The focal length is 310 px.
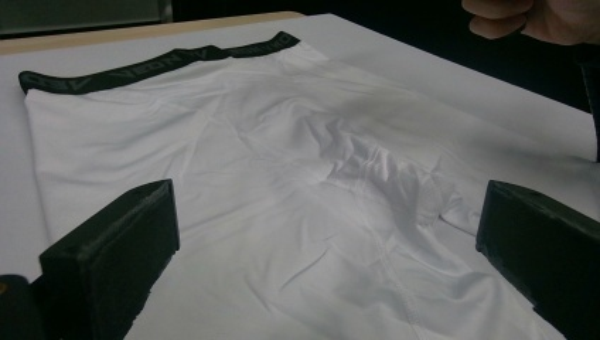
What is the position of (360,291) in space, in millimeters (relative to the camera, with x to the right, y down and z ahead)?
(33, 67, 171)

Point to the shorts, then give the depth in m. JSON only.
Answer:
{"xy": [297, 186], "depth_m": 0.226}

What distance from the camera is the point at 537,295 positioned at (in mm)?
66

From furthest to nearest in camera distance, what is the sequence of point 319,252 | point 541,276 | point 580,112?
point 580,112
point 319,252
point 541,276

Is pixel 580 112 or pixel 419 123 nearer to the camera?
pixel 419 123

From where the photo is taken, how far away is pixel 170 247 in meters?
0.081

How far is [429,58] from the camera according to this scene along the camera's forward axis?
1.707 feet

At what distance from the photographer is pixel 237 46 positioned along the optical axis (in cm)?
41.6

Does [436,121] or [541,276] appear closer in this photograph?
[541,276]

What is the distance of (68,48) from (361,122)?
324 mm

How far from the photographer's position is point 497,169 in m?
0.294

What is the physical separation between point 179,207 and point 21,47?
34.1 centimetres

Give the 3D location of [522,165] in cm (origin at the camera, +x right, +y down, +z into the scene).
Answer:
(22.6, -0.5, 30.9)

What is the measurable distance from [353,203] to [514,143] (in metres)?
0.241

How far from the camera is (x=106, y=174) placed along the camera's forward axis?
8.02 inches

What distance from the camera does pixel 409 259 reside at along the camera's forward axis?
0.624 feet

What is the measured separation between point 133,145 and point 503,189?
235mm

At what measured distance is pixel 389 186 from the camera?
8.46 inches
